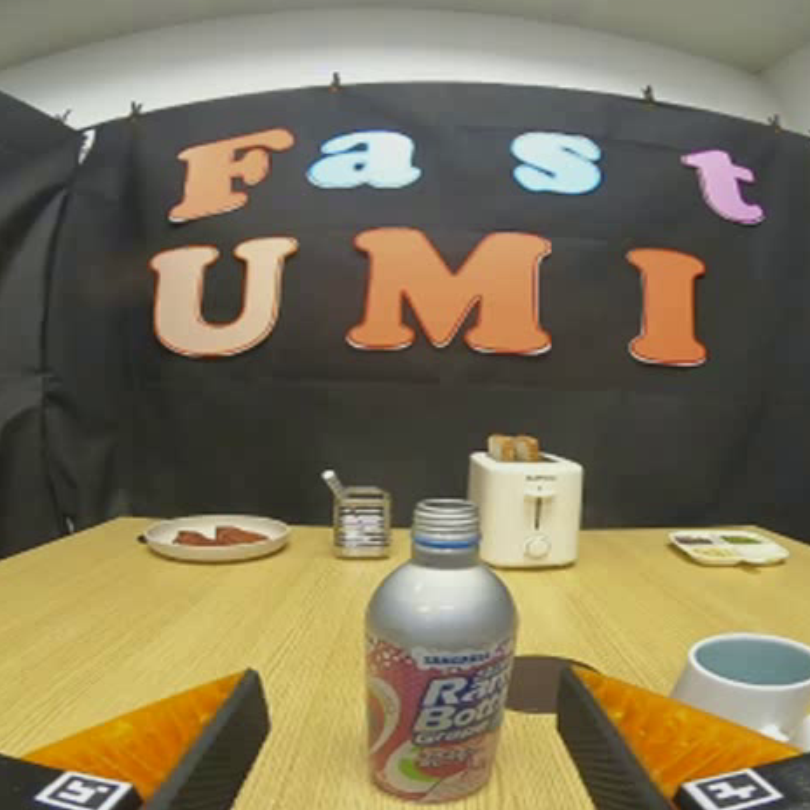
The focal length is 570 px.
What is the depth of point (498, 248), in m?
0.887
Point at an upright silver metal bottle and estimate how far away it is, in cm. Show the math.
Pixel: (440, 671)
Opposite edges: (365, 652), (514, 652)
Size in the image = 514 − 365 = 149 px
Actual size ≈ 6.1 cm
Distance = focal length × actual size ÷ size in the image = 570 × 6.1 ÷ 149 = 23.3 cm
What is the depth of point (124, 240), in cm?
94.4
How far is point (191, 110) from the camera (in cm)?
89.8
